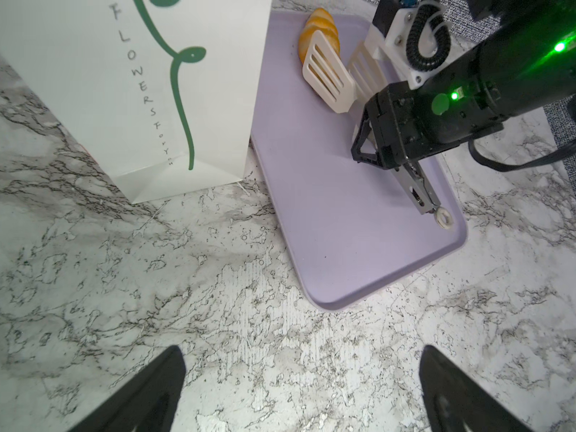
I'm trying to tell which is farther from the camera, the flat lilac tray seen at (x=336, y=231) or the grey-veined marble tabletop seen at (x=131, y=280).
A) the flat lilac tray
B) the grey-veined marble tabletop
A

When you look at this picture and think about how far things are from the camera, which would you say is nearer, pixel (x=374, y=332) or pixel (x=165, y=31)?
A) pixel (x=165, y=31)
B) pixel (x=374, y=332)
A

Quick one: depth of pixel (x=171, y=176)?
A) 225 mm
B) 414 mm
A

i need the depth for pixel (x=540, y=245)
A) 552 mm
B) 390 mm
B

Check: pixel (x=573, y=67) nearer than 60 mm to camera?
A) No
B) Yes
A

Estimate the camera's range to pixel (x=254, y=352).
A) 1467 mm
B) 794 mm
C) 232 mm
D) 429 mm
C

